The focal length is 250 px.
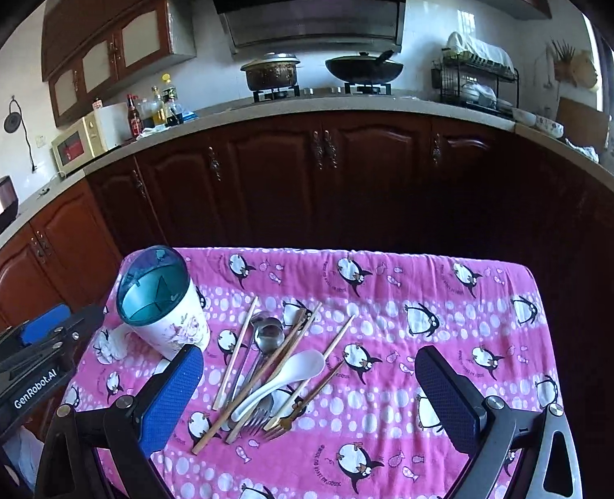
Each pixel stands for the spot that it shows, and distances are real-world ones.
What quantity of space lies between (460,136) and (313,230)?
721 mm

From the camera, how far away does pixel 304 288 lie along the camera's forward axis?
401 millimetres

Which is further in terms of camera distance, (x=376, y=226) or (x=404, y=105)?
(x=376, y=226)

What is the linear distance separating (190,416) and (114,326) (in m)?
0.264

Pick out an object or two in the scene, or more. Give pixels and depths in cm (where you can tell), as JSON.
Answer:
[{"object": "metal spoon", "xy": [269, 334], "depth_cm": 34.1}, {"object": "utensil holder", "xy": [166, 309]}, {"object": "white spoon", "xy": [285, 379], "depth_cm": 29.2}]

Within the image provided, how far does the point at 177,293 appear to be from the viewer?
1.150 feet

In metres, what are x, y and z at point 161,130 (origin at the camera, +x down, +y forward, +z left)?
(-0.553, 0.910, 0.643)

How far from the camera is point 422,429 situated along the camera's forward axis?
0.213 meters

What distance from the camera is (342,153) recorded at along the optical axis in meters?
0.865

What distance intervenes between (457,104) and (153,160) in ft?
4.666

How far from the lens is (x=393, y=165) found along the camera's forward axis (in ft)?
2.854

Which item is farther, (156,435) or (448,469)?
(448,469)

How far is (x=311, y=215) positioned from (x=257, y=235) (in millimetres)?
257

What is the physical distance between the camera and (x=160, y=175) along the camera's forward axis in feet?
3.043

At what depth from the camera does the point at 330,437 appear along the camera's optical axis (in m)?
0.225

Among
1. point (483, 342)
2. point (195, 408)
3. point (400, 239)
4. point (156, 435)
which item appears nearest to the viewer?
point (156, 435)

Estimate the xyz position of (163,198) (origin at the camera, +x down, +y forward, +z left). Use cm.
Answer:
(-24.2, 99.6, 64.0)

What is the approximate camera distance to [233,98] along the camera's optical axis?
1.218 m
